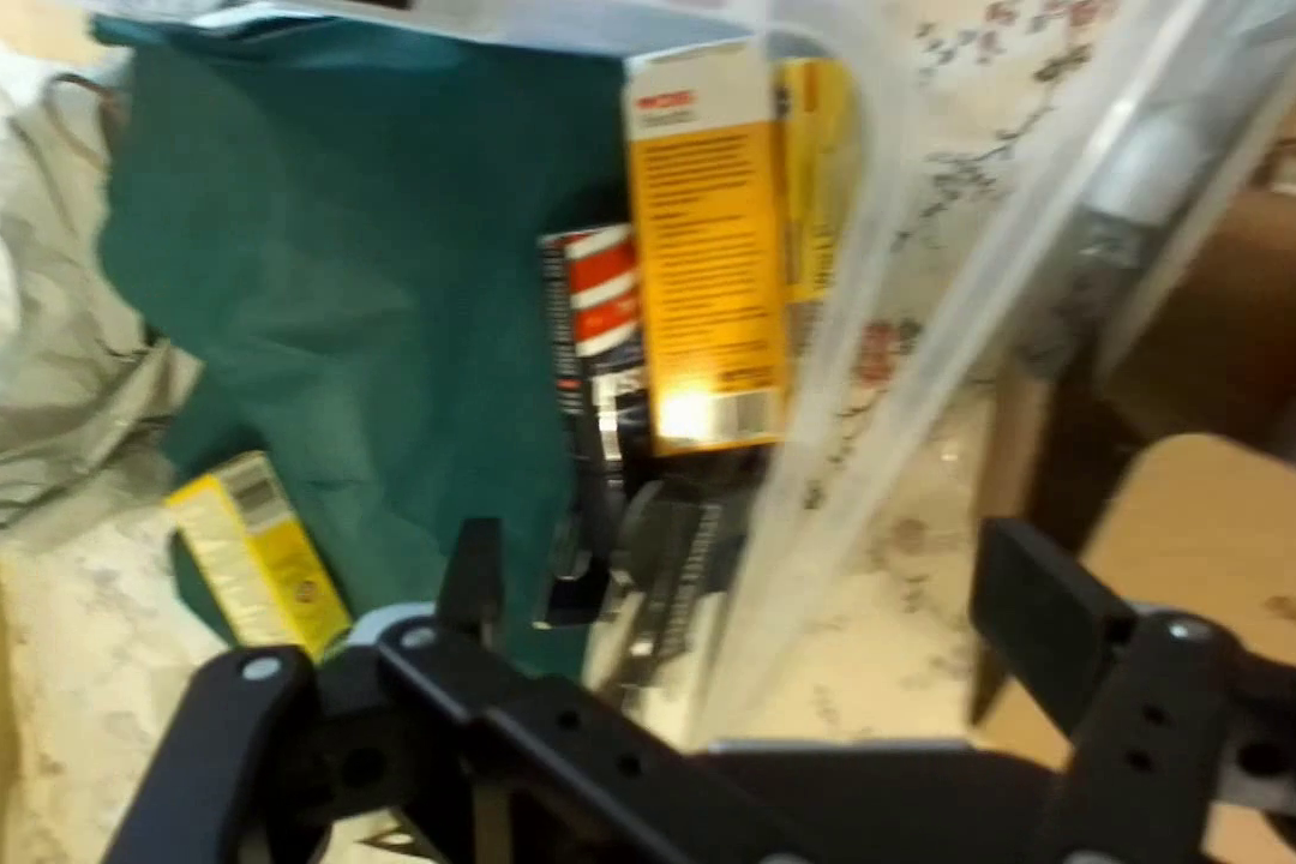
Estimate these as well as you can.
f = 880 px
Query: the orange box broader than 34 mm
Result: Yes
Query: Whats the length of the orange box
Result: 136 mm
